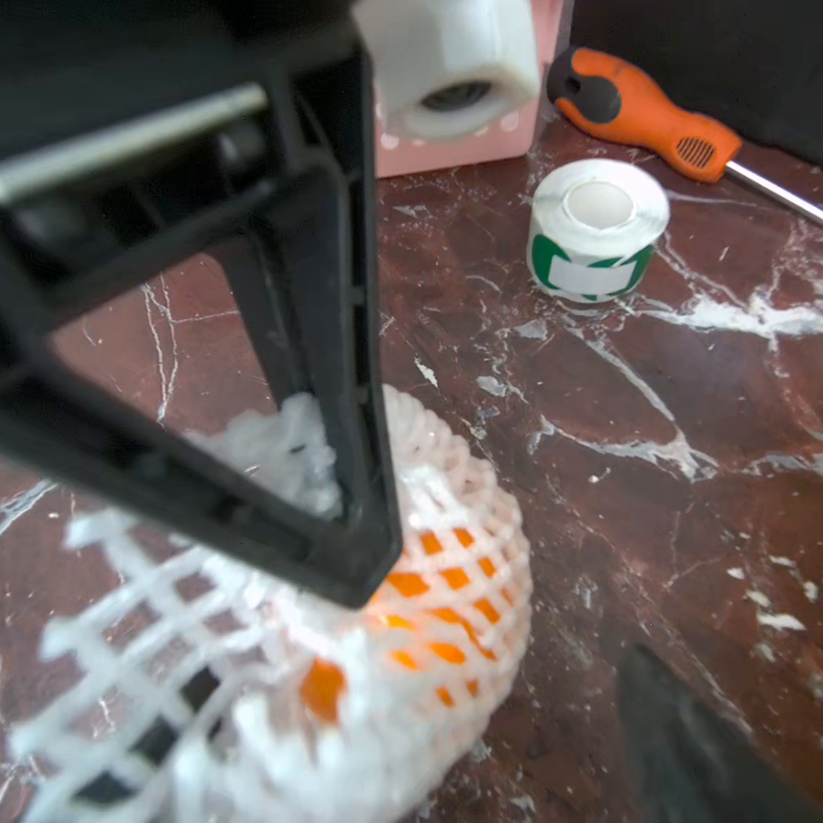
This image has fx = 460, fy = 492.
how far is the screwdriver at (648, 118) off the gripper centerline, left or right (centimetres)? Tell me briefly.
Should be 10.9 cm to the right.
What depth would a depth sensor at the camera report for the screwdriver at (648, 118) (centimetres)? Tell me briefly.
Estimated at 22.5 cm.
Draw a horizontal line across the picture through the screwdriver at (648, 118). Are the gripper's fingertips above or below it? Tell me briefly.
The gripper's fingertips appear below the screwdriver at (648, 118) in the picture.
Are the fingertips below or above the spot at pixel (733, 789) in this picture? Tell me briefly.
The fingertips appear above the spot at pixel (733, 789) in the picture.
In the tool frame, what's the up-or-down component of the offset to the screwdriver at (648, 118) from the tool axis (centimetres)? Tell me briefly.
Go 10.4 cm up.
